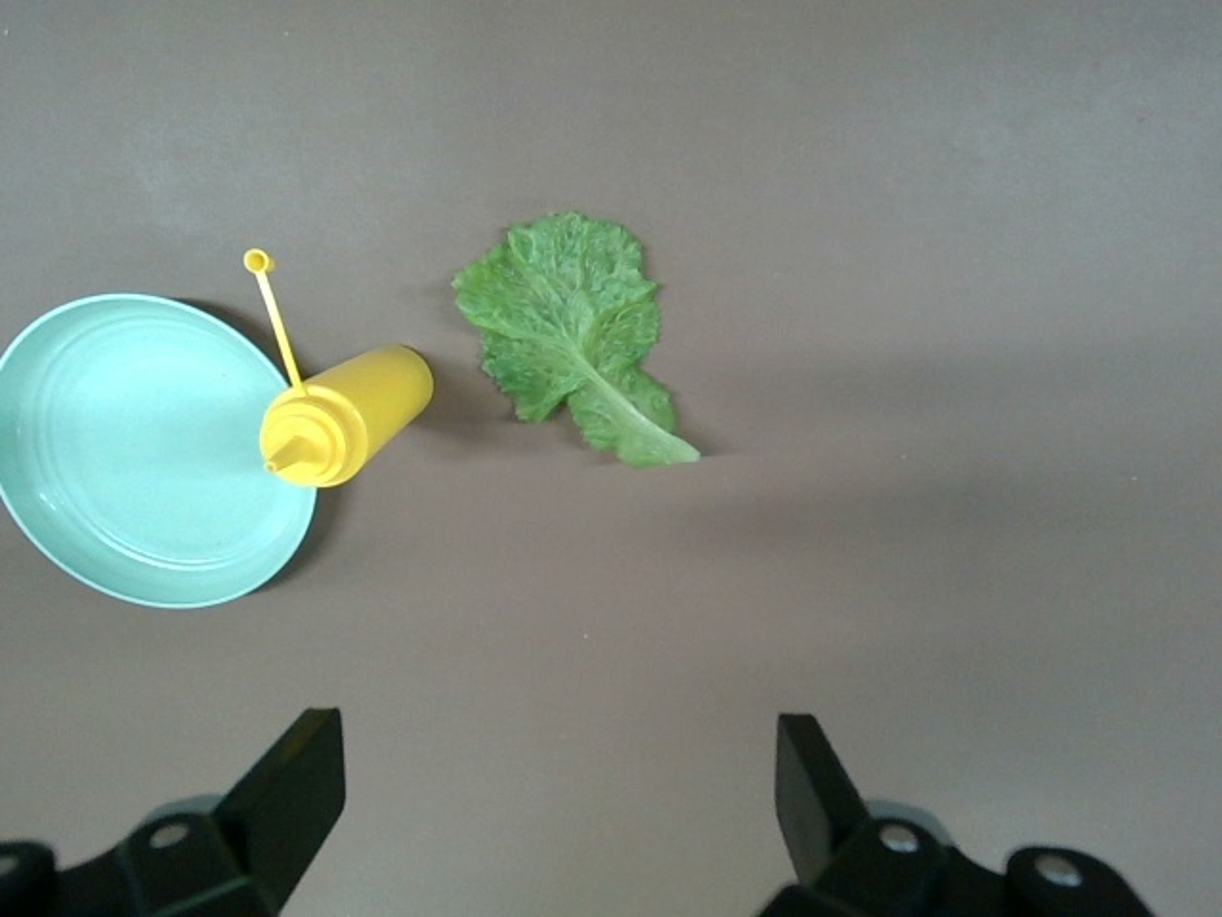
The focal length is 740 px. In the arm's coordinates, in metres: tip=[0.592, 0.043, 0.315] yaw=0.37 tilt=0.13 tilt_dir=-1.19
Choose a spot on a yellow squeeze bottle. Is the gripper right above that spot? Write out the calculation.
Yellow squeeze bottle: at (350, 415)
Where the gripper would land: (591, 443)
Error right in the image ≈ -0.106 m
Error up in the image ≈ 0.040 m
Image right, in the arm's axes = (cos(yaw), sin(yaw)) = (cos(0.37), sin(0.37)) = (0.932, 0.362)
Image up, in the arm's axes = (-sin(yaw), cos(yaw)) = (-0.362, 0.932)
Move = error right × image right + error up × image up = -0.106 × (0.932, 0.362) + 0.040 × (-0.362, 0.932) = (-0.113, -0.001) m
Target = tip + move = (0.592, 0.043) + (-0.113, -0.001) = (0.479, 0.042) m
Length of the move = √((-0.113)² + (-0.001)²) = 0.113 m
Lined up (within 0.02 m)? 0.113 ≥ 0.02, so no
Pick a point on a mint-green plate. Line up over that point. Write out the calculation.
Mint-green plate: at (134, 449)
Where the gripper would land: (591, 443)
Error right in the image ≈ -0.291 m
Error up in the image ≈ -0.002 m
Image right, in the arm's axes = (cos(yaw), sin(yaw)) = (cos(0.37), sin(0.37)) = (0.932, 0.362)
Image up, in the arm's axes = (-sin(yaw), cos(yaw)) = (-0.362, 0.932)
Move = error right × image right + error up × image up = -0.291 × (0.932, 0.362) + (-0.002) × (-0.362, 0.932) = (-0.270, -0.107) m
Target = tip + move = (0.592, 0.043) + (-0.270, -0.107) = (0.322, -0.064) m
Length of the move = √((-0.270)² + (-0.107)²) = 0.290 m
Already lined up (within 0.02 m)? 0.290 ≥ 0.02, so no
